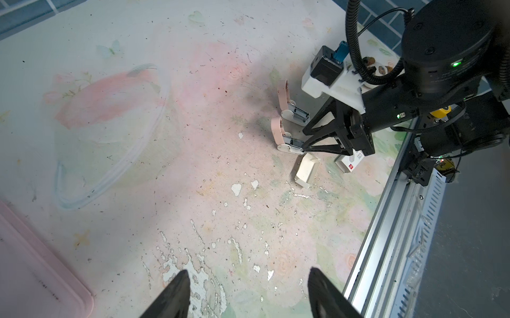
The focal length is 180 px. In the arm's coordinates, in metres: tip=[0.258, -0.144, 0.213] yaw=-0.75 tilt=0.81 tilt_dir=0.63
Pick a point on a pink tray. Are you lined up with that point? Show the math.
Pink tray: pixel (41, 290)
Going straight down, the gripper lands at: (220, 251)
Error right in the image ≈ -0.218 m
Error up in the image ≈ -0.038 m
Image right, in the arm's axes = (cos(yaw), sin(yaw)) = (cos(-0.75), sin(-0.75)) = (0.732, -0.682)
Image up, in the arm's axes = (-sin(yaw), cos(yaw)) = (0.682, 0.732)
Move = error right × image right + error up × image up = -0.218 × (0.732, -0.682) + (-0.038) × (0.682, 0.732) = (-0.185, 0.121) m
Goal = tip + move = (0.258, -0.144) + (-0.185, 0.121) = (0.073, -0.023) m
Length of the move = √((-0.185)² + 0.121²) = 0.221 m
Lined up (within 0.02 m)? 0.221 ≥ 0.02, so no
